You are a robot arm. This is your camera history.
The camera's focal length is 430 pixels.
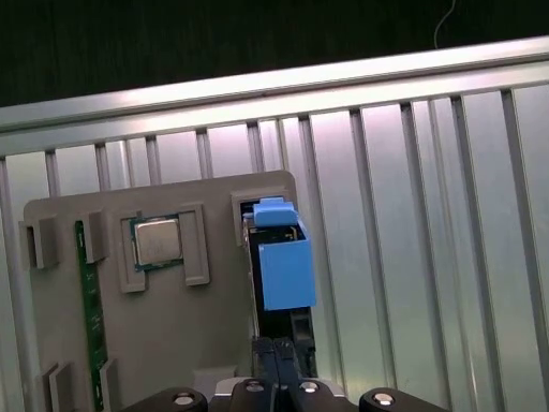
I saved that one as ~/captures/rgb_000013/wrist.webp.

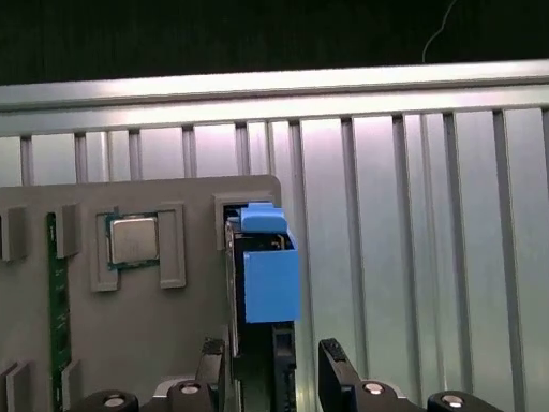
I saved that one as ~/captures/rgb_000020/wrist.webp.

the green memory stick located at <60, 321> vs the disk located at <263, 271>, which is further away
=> That's the green memory stick.
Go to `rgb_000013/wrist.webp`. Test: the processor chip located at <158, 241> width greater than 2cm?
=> yes
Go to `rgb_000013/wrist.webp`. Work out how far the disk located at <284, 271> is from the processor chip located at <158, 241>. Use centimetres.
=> My estimate is 16.8cm.
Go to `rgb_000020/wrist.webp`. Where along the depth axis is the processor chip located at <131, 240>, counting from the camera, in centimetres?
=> Somewhere near 29.3cm.
